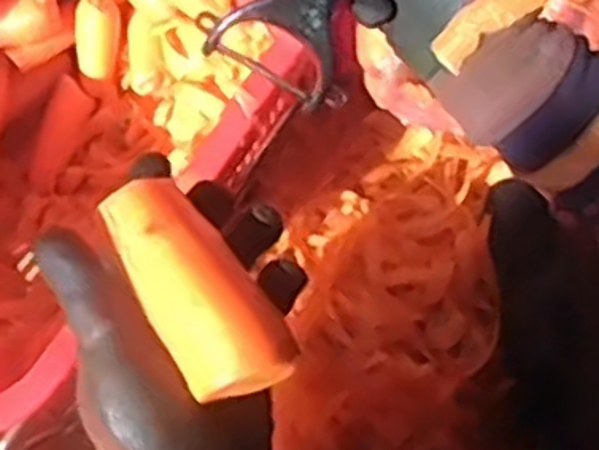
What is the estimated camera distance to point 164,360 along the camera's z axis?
393 mm

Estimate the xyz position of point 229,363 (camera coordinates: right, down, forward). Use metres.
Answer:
(-0.027, 0.054, 0.376)

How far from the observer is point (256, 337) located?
38.1cm

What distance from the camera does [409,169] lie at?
0.922 meters

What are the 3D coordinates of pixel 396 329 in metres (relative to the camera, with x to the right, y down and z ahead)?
(0.088, 0.093, 0.844)

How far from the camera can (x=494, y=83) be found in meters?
0.407

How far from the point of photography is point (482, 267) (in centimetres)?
86.3

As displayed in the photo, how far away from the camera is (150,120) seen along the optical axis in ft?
2.834

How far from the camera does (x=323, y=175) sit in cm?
90.4

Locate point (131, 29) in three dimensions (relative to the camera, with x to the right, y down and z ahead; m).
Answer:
(-0.156, -0.181, 0.853)

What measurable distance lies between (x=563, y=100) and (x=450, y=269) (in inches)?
17.64

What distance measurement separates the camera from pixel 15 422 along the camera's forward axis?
616 mm

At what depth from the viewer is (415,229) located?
35.17 inches

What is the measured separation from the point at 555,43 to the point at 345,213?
0.498 m

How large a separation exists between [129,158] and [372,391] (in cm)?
30.4

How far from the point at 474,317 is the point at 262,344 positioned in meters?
0.497
